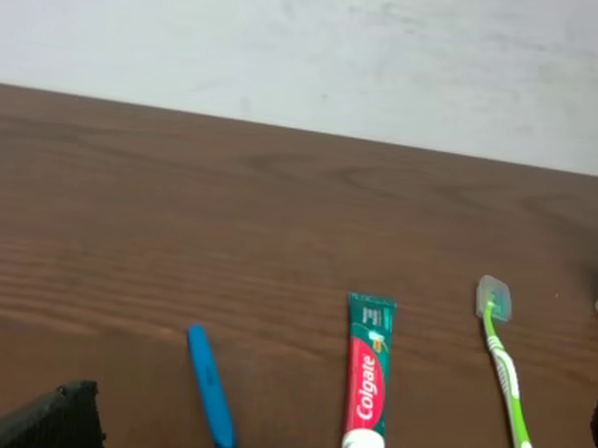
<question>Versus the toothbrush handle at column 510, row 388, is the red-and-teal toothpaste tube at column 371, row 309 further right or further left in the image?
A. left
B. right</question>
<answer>A. left</answer>
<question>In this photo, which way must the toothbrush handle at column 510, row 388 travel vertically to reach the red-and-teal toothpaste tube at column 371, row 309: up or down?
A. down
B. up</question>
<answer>B. up</answer>
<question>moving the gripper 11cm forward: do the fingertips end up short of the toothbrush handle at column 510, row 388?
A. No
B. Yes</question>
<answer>B. Yes</answer>
